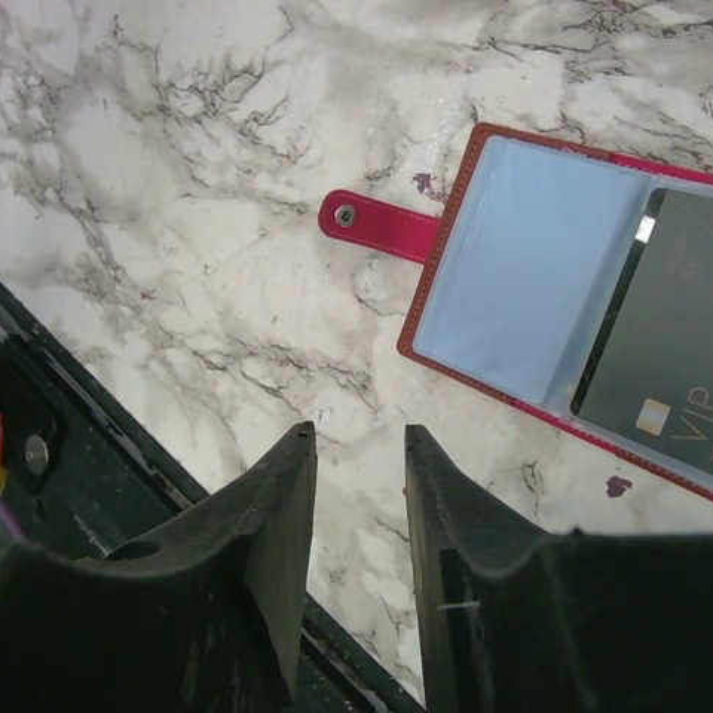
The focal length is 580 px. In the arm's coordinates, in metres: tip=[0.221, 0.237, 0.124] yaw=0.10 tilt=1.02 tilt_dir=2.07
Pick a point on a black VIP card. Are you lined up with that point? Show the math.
Black VIP card: pixel (703, 349)
Going straight down, the gripper lands at: (510, 413)
Gap right in the picture ≈ 0.074 m
Gap up in the picture ≈ 0.023 m
Picture right, in the arm's axes = (cos(yaw), sin(yaw)) = (cos(0.10), sin(0.10)) = (0.995, 0.100)
Picture up, in the arm's axes = (-sin(yaw), cos(yaw)) = (-0.100, 0.995)
Move = gap right × picture right + gap up × picture up = 0.074 × (0.995, 0.100) + 0.023 × (-0.100, 0.995) = (0.071, 0.030) m
Goal = tip + move = (0.221, 0.237) + (0.071, 0.030) = (0.292, 0.267) m
Distance to move = √(0.071² + 0.030²) = 0.077 m
Lined up (within 0.02 m)? 0.077 ≥ 0.02, so no
